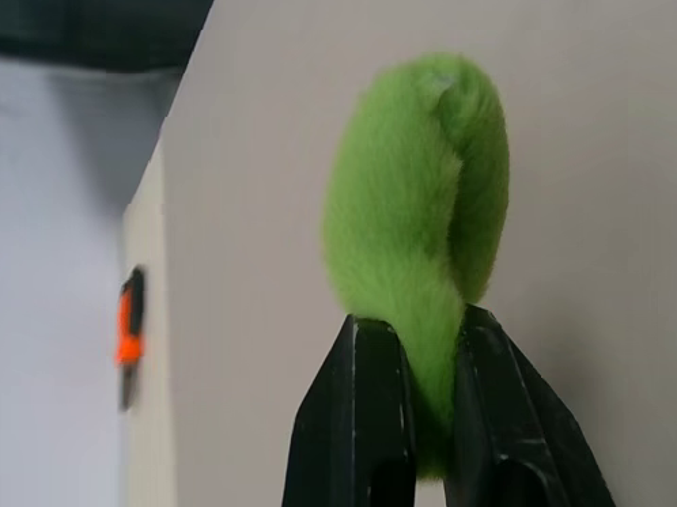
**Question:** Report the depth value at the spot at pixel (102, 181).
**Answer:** Around 35.0 inches.

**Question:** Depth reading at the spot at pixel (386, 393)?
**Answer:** Around 2.6 inches.

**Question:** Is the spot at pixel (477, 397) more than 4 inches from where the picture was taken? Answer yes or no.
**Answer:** No.

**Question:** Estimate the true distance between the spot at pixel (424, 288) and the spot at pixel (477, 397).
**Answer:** Around 0.7 inches.

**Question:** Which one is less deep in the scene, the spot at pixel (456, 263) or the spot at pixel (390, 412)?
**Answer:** The spot at pixel (390, 412).

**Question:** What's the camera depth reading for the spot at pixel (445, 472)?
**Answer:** Around 2.9 inches.

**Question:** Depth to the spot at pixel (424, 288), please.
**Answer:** Around 3.1 inches.

